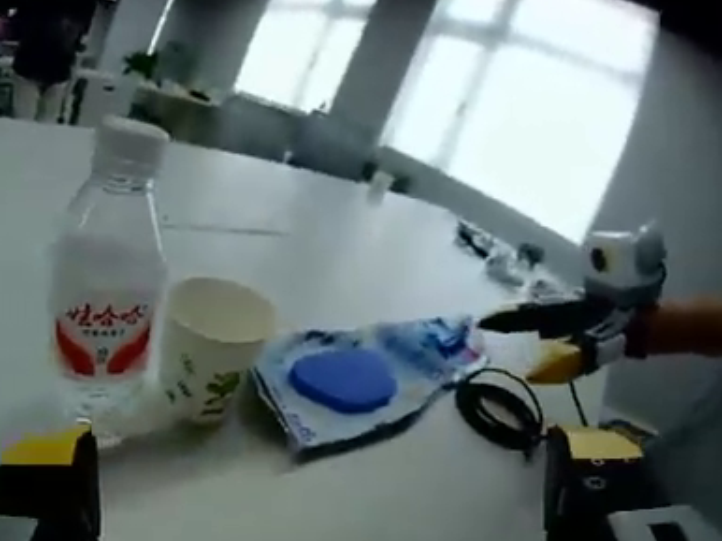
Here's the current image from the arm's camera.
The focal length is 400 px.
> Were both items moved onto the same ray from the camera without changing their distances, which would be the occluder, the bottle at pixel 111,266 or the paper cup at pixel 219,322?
The bottle.
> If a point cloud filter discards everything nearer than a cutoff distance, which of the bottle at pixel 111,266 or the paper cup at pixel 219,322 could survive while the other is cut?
The paper cup.
